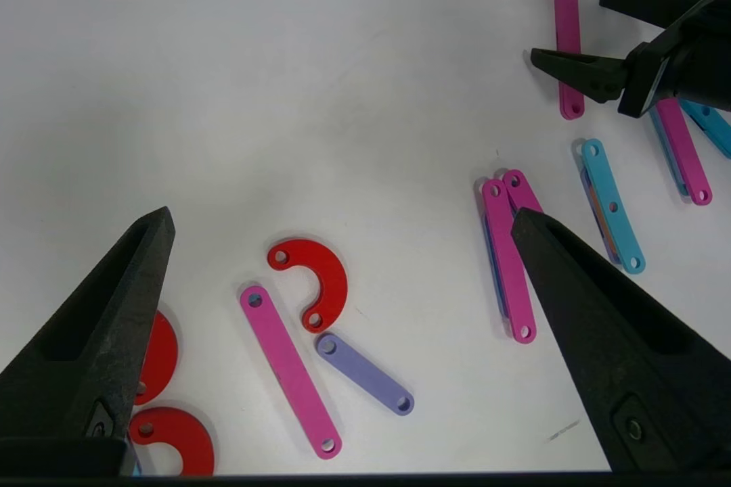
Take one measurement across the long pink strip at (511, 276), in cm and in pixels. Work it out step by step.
True size ≈ 12.9 cm
Endpoints: (492, 180), (525, 343)
Size in pixels = √((525 − 492)² + (343 − 180)²) = 166 px
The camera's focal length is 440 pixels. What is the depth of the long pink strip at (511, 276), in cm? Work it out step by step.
Depth = focal length × true size / size in pixels = 440 × 12.9 / 166 = 34.2 cm
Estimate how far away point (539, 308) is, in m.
0.354
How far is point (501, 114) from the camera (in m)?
0.355
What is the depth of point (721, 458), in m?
0.064
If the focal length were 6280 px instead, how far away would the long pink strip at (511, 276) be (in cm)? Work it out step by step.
Depth = focal length × true size / size in pixels = 6280 × 12.9 / 166 = 488.0 cm
